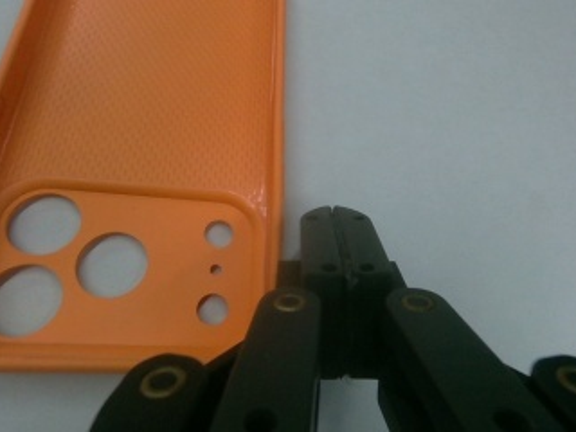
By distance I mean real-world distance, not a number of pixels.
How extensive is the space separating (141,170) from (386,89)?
9.5 cm

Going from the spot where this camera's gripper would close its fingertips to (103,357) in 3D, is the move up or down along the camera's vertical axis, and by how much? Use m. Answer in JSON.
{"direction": "down", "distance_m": 0.021}

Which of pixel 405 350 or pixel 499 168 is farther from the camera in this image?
pixel 499 168

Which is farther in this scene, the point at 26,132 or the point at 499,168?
the point at 499,168

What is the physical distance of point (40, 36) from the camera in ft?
0.34

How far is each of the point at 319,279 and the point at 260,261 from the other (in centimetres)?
2.3

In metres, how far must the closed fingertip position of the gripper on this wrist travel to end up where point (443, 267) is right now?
0.04

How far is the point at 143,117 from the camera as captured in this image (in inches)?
3.98

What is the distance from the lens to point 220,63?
0.12 m

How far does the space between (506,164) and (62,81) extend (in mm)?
148

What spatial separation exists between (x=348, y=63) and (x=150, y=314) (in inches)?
4.42

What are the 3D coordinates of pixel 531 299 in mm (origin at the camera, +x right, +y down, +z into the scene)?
(81, 28, 128)

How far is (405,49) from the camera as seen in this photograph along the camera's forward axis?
0.15 meters

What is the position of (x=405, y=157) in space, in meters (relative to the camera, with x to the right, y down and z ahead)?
(0.042, -0.021, 0.137)

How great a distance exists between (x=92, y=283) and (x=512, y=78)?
0.564 feet

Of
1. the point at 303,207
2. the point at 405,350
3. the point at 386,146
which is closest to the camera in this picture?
the point at 405,350

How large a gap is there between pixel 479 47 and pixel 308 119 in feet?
0.29

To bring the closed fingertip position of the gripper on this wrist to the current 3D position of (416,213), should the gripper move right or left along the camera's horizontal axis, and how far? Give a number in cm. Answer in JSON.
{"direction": "right", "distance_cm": 3.2}

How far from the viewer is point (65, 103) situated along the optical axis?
98mm

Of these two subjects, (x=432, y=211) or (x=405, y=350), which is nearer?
(x=405, y=350)

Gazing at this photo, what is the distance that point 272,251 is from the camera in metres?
0.09

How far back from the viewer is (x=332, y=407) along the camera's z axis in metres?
0.09

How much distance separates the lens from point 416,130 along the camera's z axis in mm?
142

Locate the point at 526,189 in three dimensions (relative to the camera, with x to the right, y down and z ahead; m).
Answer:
(0.089, -0.010, 0.143)

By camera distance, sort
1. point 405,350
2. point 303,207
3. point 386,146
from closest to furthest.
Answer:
point 405,350 < point 303,207 < point 386,146

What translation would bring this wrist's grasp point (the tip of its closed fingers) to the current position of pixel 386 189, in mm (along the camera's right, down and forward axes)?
(22, -16, 18)

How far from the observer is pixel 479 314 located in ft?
0.40
